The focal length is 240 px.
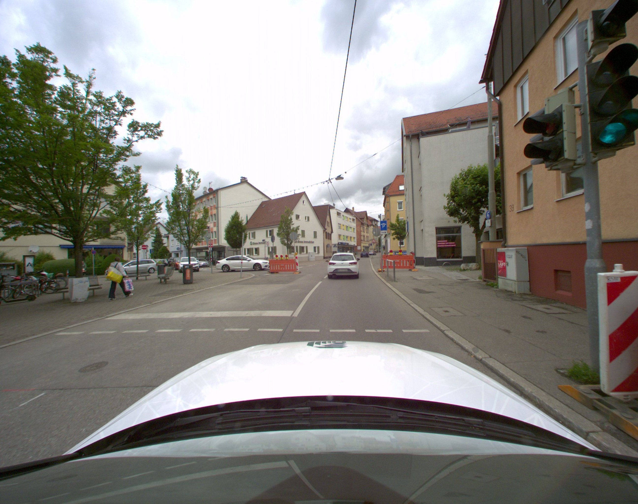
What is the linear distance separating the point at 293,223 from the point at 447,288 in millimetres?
28957

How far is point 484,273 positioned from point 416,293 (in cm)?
454

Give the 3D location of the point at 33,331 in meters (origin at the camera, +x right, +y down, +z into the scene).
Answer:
(-6.16, 1.70, 5.08)

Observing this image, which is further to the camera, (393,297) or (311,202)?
(311,202)

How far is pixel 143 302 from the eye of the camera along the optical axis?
26.2 feet

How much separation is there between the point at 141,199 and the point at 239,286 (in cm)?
639

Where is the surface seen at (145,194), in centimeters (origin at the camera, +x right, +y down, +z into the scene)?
(-849, -262, 1137)

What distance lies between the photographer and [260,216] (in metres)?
39.9

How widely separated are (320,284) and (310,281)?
4.86ft

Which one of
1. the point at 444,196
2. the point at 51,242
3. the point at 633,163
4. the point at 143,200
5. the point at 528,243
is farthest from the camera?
the point at 51,242

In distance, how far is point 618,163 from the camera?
4.43 meters

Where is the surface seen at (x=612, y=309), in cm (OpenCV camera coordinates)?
(251, 50, 208)

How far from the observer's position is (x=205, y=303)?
7368 millimetres

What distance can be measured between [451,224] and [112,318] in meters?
19.8

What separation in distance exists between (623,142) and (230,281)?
1425 centimetres

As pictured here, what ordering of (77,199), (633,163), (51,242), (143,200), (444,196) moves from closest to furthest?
1. (633,163)
2. (77,199)
3. (143,200)
4. (444,196)
5. (51,242)

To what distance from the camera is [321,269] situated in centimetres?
2010

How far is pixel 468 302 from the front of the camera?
6271mm

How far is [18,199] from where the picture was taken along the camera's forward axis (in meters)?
7.03

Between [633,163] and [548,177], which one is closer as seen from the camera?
[633,163]

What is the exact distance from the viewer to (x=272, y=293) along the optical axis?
8770mm

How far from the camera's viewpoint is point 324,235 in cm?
4694

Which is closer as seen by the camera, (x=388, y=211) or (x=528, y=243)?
(x=528, y=243)
